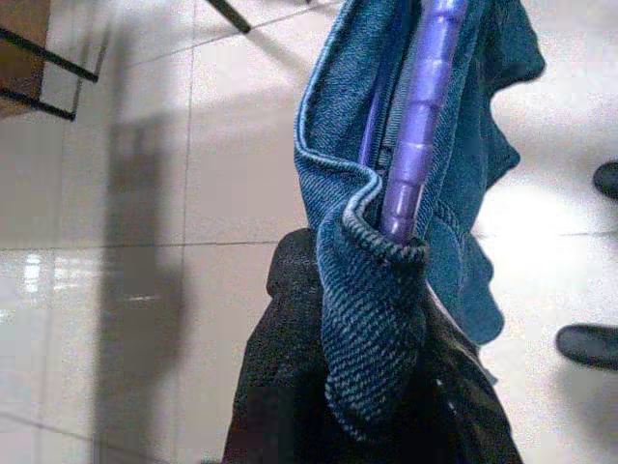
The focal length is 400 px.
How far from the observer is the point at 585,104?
670 millimetres

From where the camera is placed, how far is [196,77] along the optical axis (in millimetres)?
1026

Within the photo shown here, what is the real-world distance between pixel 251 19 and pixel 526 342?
0.939m

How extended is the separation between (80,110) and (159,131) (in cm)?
34.7

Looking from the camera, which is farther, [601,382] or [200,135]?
[200,135]

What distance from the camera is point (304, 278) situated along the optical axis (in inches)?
2.76

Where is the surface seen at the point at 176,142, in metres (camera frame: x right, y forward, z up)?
(-0.360, 1.030, 0.239)

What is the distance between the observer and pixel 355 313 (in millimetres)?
54

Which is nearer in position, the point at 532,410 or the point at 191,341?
the point at 532,410

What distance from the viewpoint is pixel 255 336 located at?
0.069m

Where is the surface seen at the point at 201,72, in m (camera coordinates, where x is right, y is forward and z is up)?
(-0.292, 1.022, 0.422)

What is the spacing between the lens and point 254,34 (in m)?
0.968

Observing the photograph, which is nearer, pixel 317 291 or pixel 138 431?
pixel 317 291

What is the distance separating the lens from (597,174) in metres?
0.650

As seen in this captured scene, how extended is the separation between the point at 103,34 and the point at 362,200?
143.5cm

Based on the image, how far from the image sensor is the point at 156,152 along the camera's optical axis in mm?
1054

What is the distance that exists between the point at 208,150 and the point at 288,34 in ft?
1.116

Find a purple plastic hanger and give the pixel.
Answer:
[422,116]
